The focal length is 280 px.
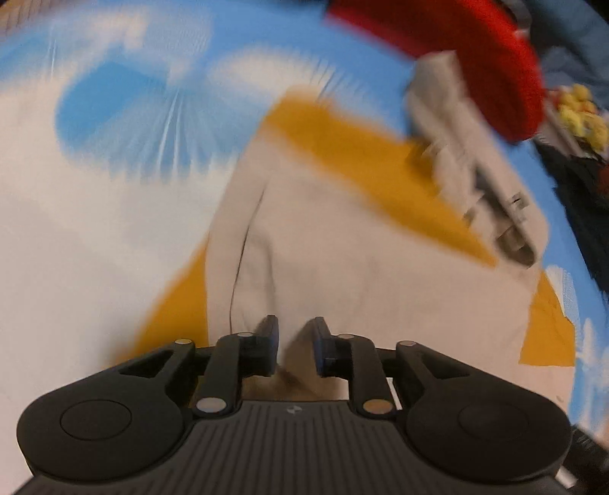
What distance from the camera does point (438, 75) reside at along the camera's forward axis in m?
0.332

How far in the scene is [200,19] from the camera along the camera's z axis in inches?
12.74

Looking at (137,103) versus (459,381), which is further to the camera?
(137,103)

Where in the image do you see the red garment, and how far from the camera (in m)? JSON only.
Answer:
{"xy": [475, 61], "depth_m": 0.404}

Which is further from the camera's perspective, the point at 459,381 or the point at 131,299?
the point at 131,299

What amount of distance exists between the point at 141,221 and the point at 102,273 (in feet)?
0.167

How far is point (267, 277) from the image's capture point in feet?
0.599

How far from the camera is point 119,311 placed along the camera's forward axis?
16.6cm

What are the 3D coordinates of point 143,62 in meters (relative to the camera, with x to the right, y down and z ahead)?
(-0.195, -0.242, 0.255)

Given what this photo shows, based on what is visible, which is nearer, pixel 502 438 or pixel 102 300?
pixel 502 438

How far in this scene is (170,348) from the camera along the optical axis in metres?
0.089

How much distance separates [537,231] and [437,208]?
0.701 feet

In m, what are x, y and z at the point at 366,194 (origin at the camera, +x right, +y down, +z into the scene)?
(0.058, -0.051, 0.232)

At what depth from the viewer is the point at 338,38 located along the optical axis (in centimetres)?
42.5

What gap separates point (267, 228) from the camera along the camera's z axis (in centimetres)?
19.6

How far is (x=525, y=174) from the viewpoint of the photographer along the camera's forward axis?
0.504 meters

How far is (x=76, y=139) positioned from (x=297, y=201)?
227 millimetres

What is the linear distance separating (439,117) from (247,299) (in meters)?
0.376
